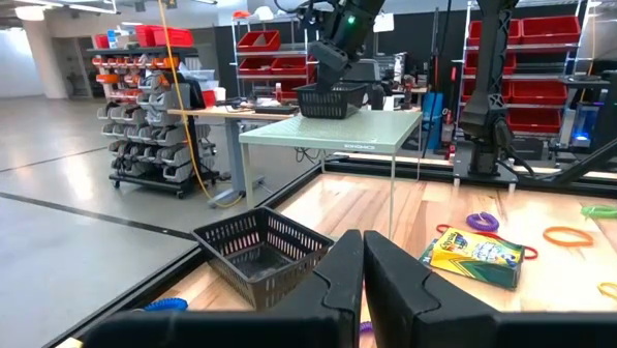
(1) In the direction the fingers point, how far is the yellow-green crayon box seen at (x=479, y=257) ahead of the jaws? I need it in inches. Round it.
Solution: Approx. 10 in.
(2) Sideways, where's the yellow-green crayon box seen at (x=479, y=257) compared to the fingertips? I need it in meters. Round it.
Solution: Right by 0.17 m.
